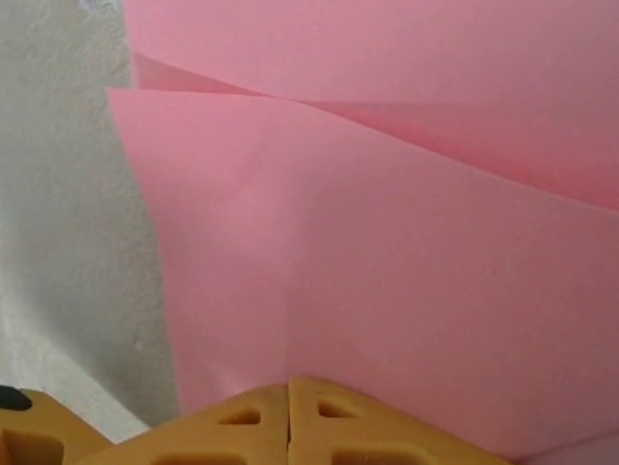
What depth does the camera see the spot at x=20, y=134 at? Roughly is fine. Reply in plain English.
In camera coordinates, the spot at x=20, y=134 has a depth of 5in.
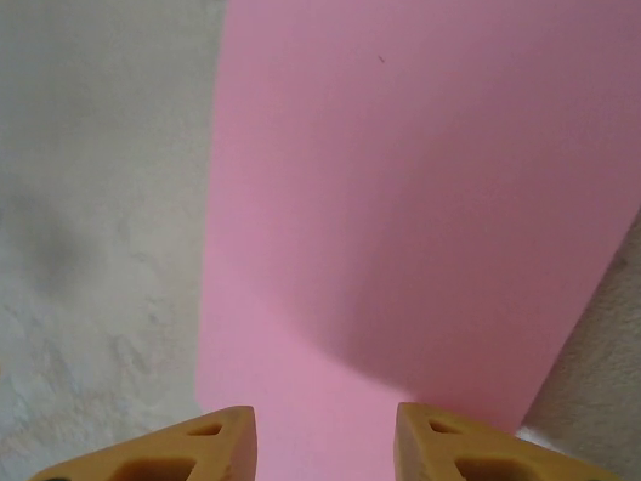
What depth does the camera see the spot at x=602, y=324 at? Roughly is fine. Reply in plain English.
In camera coordinates, the spot at x=602, y=324 has a depth of 3in.
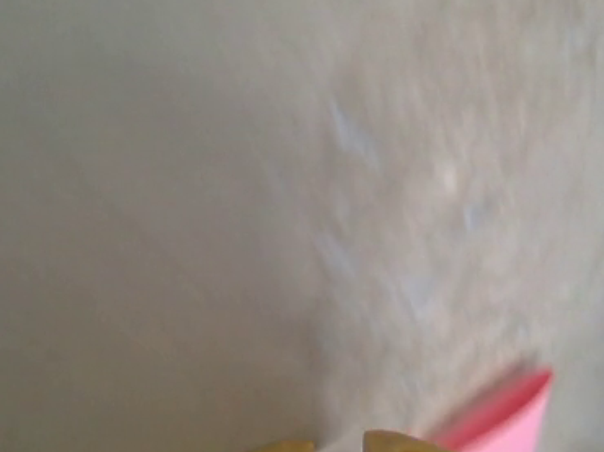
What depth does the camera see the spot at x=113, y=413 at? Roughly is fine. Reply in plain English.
In camera coordinates, the spot at x=113, y=413 has a depth of 3in.
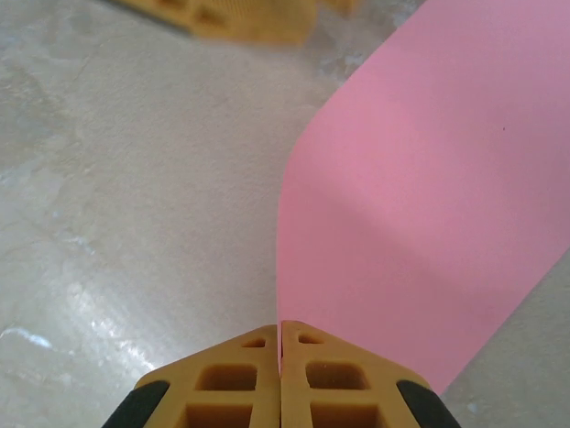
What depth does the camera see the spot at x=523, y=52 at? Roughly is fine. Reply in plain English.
In camera coordinates, the spot at x=523, y=52 has a depth of 6in.
